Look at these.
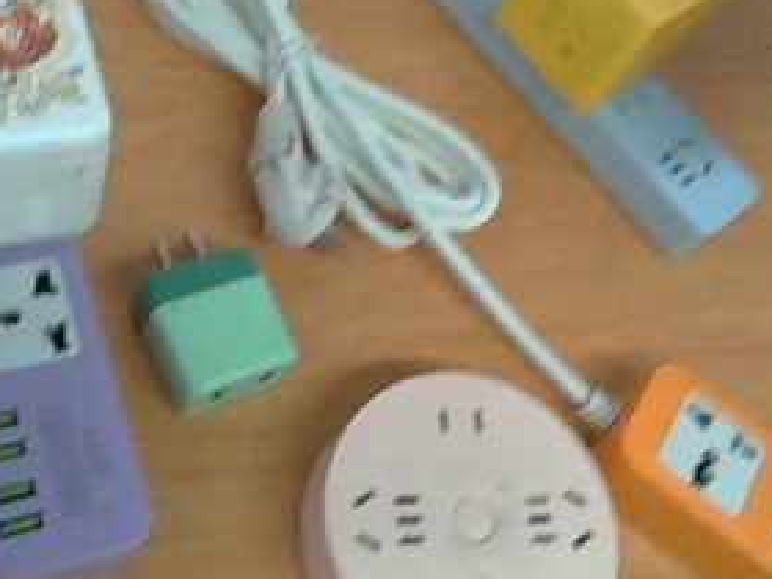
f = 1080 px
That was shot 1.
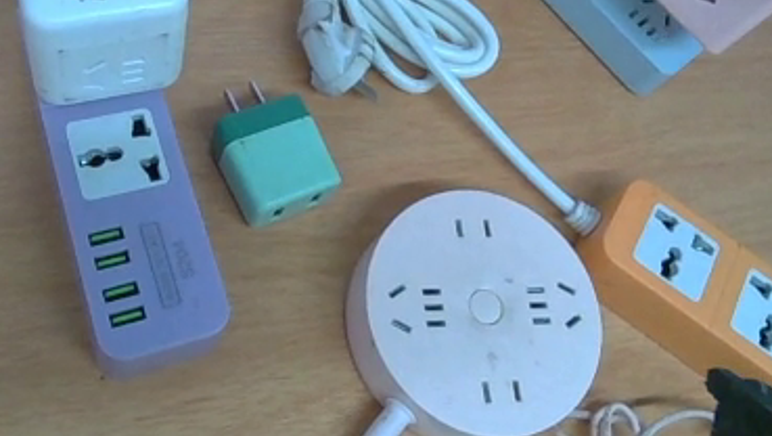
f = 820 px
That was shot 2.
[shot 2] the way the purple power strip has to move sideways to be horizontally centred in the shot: right.
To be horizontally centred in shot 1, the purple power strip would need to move right.
